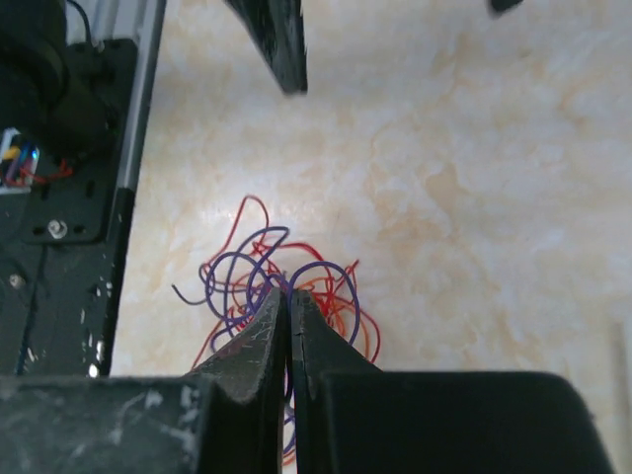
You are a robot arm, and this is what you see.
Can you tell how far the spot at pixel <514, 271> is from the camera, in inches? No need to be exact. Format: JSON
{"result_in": 11}
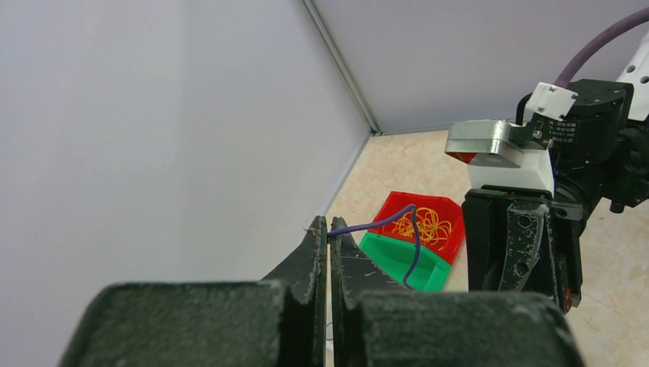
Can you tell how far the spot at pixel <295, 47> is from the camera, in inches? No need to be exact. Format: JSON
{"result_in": 35}
